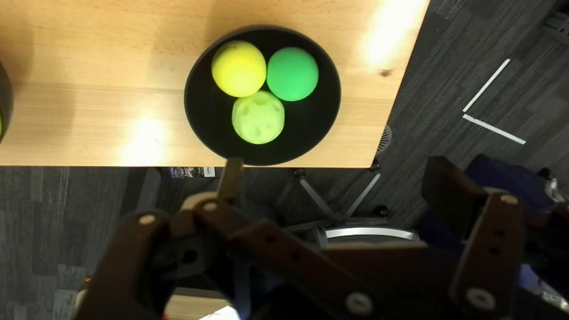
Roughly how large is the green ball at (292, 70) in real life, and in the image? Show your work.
True size: about 5.8 cm
Edge pixels: (292, 47), (292, 101)
Size in the image = 101 - 47 = 54 px
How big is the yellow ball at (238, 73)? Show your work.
True size: about 5.9 cm
Edge pixels: (238, 40), (238, 97)
Size in the image = 97 - 40 = 57 px
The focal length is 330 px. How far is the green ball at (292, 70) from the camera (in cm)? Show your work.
Depth = focal length * true size / size in the image = 330 * 5.8 / 54 = 35.4 cm
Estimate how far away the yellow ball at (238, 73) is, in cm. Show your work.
Depth = focal length * true size / size in the image = 330 * 5.9 / 57 = 34.2 cm
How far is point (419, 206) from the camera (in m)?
2.010
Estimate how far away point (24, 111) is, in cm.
39.5
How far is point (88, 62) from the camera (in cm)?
37.0
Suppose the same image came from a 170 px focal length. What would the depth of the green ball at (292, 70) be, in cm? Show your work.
Depth = focal length * true size / size in the image = 170 * 5.8 / 54 = 18.3 cm
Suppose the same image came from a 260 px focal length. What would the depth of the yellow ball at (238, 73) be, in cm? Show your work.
Depth = focal length * true size / size in the image = 260 * 5.9 / 57 = 26.9 cm
